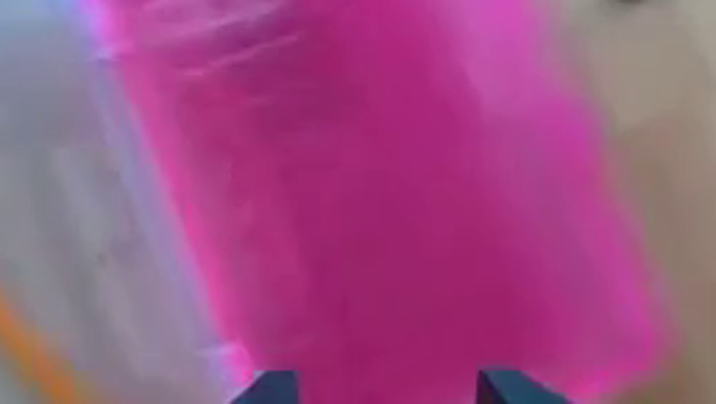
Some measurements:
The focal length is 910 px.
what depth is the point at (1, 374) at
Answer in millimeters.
292
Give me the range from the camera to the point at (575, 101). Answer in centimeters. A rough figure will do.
35
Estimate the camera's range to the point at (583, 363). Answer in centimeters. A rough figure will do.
32
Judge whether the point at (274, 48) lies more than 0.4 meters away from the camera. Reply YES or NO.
NO
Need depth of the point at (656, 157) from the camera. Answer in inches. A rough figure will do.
14
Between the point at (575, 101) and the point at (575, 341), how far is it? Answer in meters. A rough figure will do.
0.09
